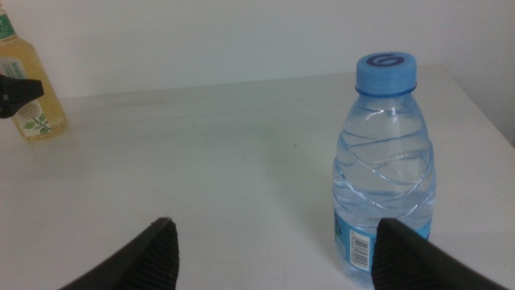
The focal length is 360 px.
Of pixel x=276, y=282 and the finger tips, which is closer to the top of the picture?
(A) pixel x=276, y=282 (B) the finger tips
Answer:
B
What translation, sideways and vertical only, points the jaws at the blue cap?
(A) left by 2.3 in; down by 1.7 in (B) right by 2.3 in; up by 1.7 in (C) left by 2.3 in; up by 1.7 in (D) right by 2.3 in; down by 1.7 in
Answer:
B
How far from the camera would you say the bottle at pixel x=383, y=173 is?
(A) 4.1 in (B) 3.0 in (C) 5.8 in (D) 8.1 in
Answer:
D
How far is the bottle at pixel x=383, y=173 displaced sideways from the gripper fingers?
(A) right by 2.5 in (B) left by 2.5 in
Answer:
A
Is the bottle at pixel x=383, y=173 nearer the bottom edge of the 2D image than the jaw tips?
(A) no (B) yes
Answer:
A
